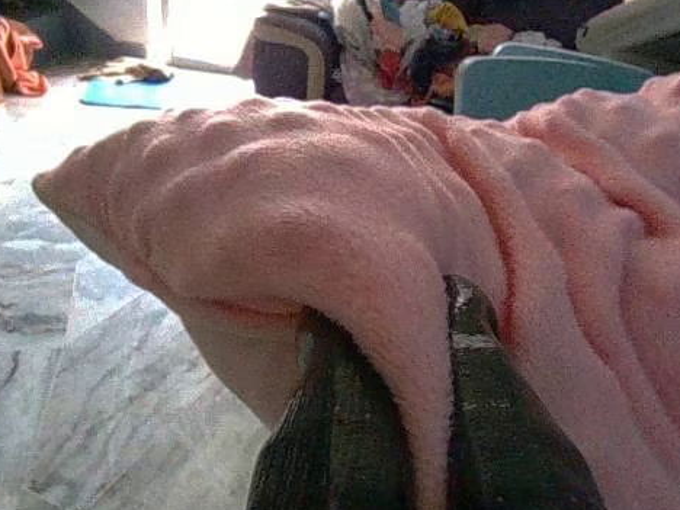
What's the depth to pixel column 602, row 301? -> In this image, the depth of pixel column 602, row 301 is roughly 10.9cm.
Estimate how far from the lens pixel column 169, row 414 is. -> Looking through the camera, pixel column 169, row 414 is about 108.6cm away.
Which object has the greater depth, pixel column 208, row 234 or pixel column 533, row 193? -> For pixel column 208, row 234 versus pixel column 533, row 193, the deeper object is pixel column 533, row 193.
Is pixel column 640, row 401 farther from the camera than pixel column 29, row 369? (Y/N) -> N
